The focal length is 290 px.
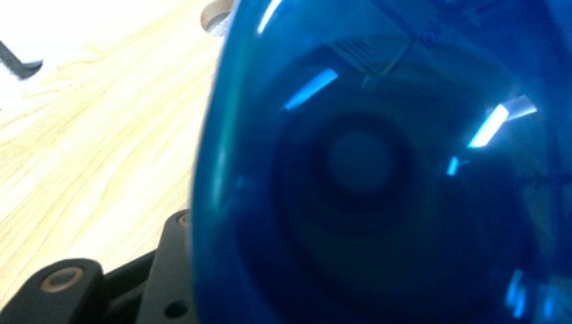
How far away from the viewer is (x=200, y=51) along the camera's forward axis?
0.27m

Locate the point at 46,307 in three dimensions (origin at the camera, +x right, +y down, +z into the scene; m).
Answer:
(-0.041, 0.025, 0.050)

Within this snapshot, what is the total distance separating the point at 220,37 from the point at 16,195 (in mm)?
213

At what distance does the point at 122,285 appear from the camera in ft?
0.21

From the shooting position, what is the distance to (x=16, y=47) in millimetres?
1041

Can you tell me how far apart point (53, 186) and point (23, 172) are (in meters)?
0.03

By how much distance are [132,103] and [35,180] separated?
0.316 ft

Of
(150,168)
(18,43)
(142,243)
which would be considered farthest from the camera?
(18,43)

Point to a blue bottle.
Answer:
[385,168]

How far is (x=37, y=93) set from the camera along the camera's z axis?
0.858 feet

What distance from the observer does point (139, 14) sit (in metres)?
0.29

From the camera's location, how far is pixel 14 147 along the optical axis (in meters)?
0.24

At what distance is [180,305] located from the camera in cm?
5.2

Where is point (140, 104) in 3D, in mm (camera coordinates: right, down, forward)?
(-126, -50, 253)

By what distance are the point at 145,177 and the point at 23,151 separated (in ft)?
0.36

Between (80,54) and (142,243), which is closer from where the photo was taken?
(142,243)

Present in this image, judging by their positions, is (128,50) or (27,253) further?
(128,50)

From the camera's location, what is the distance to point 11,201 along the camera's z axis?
0.745ft
